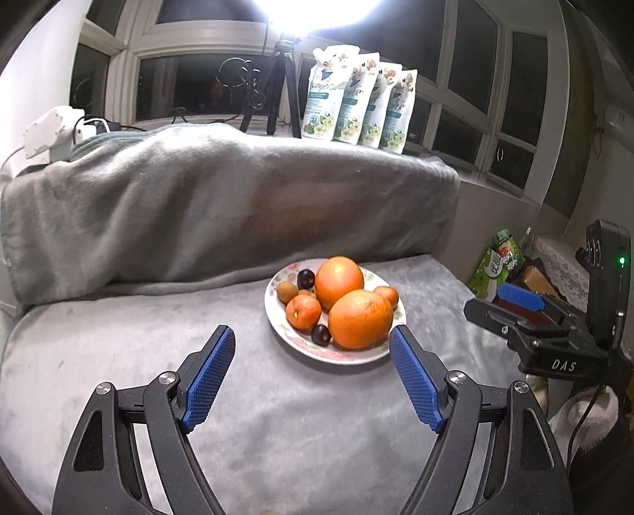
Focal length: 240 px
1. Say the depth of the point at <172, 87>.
From where the picture was taken, the point at <172, 87> is about 68.6 cm away.
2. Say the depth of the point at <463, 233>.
From where the picture was taken, the point at <463, 233> is about 55.2 cm away.
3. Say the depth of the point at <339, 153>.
From where the picture was taken, the point at <339, 153> is about 30.8 cm away.
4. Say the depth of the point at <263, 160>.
From where the picture was taken, the point at <263, 160> is about 26.5 cm away.
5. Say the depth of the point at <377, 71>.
From where the picture was taken, the point at <377, 71> is about 37.8 cm away.
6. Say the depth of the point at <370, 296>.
From where the picture was taken, the point at <370, 296> is about 24.3 cm away.
